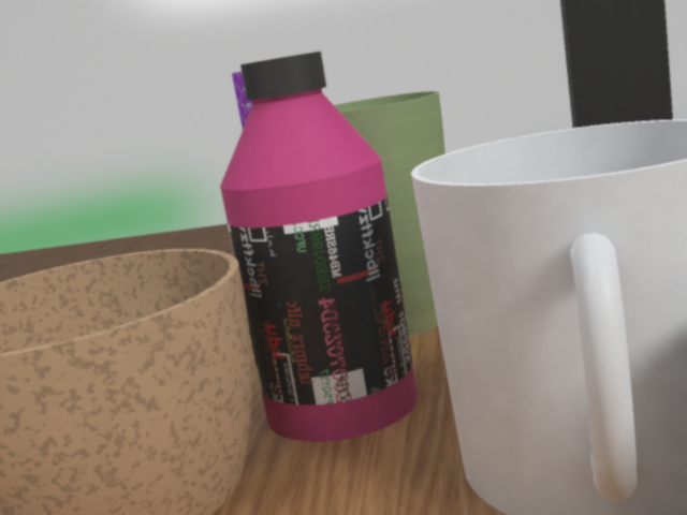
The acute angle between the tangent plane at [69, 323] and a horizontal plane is 85 deg.
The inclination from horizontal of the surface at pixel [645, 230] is 88 deg.
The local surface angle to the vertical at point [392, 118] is 1 deg.
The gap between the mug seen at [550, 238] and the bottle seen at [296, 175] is 0.031 m.
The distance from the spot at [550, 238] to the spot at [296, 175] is 0.107 m.
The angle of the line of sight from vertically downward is 76 deg.
